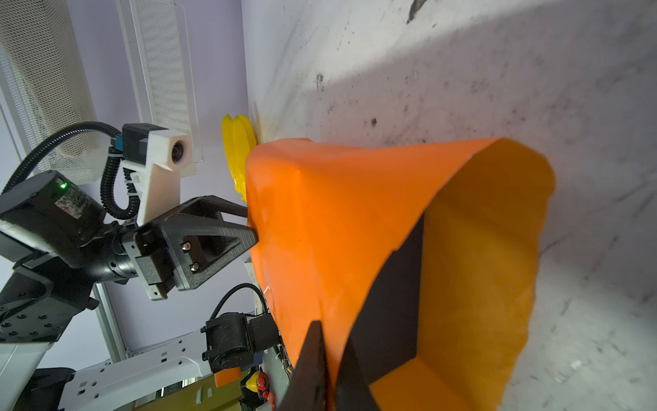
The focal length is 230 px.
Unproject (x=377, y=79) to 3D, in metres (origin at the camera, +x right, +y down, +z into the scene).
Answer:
(0.038, -0.078, 0.163)

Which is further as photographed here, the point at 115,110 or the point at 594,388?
the point at 115,110

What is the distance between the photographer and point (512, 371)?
107 mm

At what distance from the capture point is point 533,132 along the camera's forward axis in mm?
90

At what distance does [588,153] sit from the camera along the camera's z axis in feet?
0.256

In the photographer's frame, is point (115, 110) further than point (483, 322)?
Yes

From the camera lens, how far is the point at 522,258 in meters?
0.098

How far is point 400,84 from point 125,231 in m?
0.276

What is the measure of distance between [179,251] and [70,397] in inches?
14.73

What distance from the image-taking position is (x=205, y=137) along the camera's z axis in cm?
59.9

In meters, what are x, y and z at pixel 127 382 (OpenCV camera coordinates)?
(-0.313, 0.275, 0.367)

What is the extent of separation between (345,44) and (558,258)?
7.44 inches

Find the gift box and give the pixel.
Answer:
(393, 302)

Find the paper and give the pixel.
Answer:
[320,221]

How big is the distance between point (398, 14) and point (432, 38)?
0.110 feet

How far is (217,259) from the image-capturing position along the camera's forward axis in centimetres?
21.7

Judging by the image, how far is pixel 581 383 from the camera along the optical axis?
0.086m

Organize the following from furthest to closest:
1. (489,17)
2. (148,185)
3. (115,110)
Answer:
(115,110), (148,185), (489,17)

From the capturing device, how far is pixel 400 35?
141 millimetres
